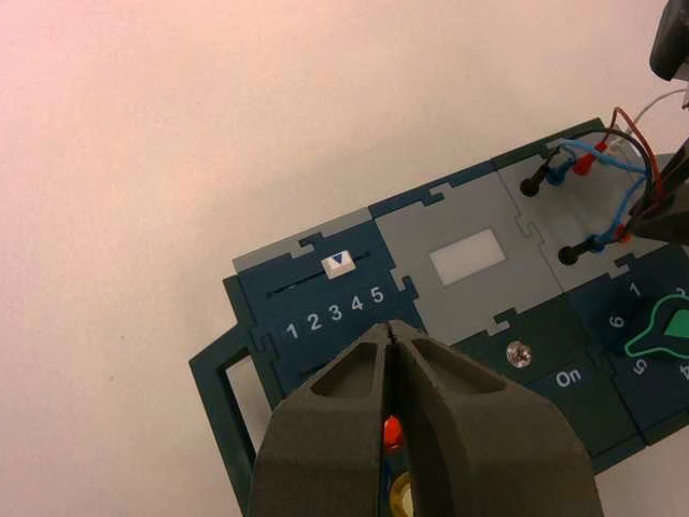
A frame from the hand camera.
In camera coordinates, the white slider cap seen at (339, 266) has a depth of 310 mm.
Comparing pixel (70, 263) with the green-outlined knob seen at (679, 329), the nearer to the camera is the green-outlined knob seen at (679, 329).
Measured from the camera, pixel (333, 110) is 447 mm away.
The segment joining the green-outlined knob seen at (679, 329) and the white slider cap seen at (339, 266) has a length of 224 mm.
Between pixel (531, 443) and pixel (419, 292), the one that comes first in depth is pixel (531, 443).
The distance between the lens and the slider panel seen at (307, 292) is 311 mm.
